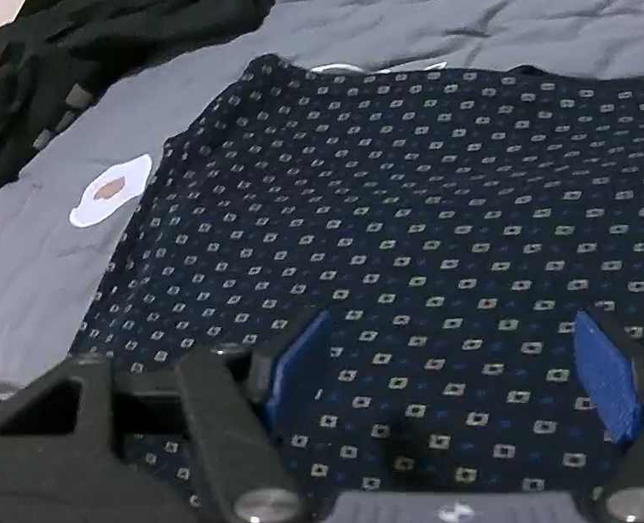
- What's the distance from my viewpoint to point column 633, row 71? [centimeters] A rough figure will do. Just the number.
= 30
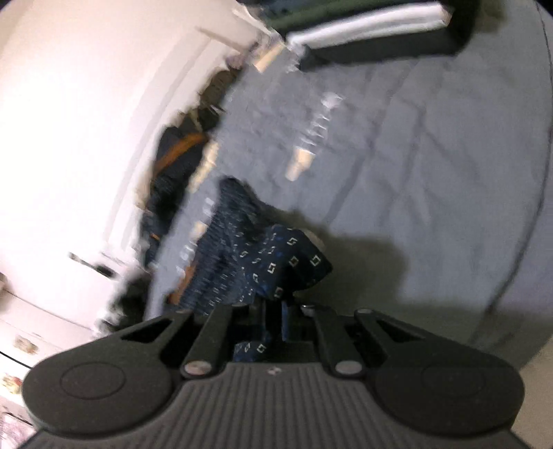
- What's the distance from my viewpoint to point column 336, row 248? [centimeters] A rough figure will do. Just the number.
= 22
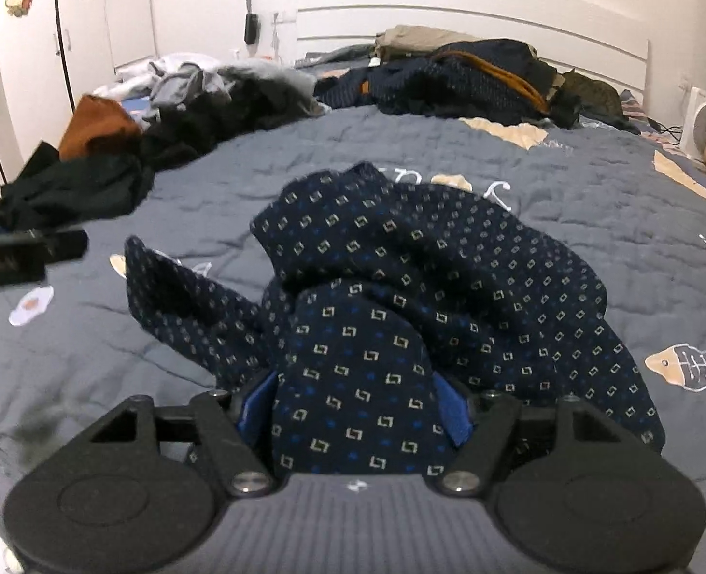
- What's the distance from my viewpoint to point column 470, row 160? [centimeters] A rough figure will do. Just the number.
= 54
